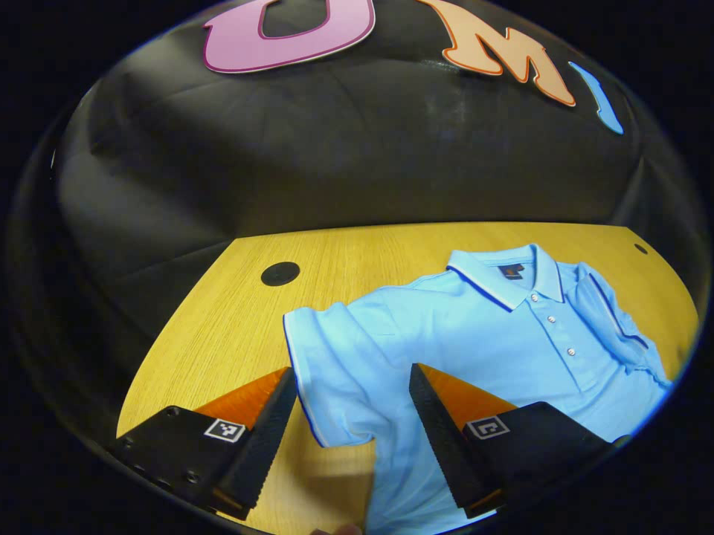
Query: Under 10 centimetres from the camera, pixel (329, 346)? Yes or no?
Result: No.
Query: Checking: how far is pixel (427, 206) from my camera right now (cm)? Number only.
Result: 37.2
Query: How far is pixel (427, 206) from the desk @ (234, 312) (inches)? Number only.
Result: 13.2
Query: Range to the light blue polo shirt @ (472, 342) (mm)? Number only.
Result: 181
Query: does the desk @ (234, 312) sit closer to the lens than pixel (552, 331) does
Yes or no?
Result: No.
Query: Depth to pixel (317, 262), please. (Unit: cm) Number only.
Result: 31.5
